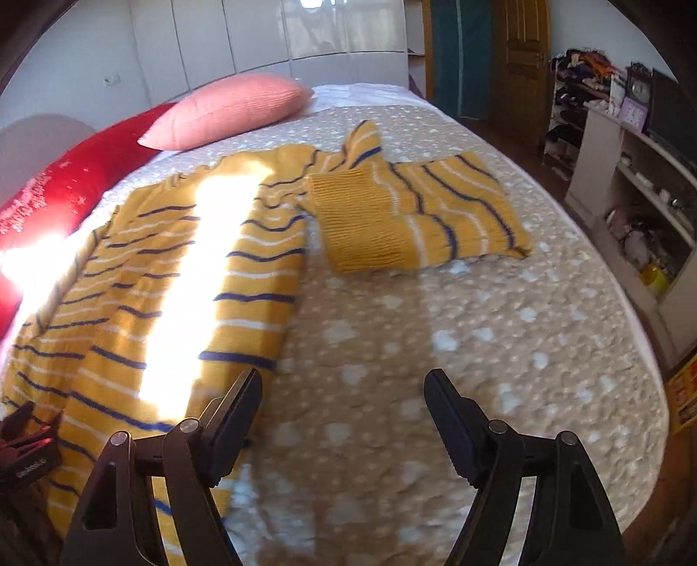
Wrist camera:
[request] Range to pixel x=425, y=128? [centimetres] Number only.
[reply] 38
[request] Give me the range from the camera to the beige dotted bedspread at pixel x=479, y=348. [centimetres] Number only.
[reply] 13
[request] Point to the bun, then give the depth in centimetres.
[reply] not in the image
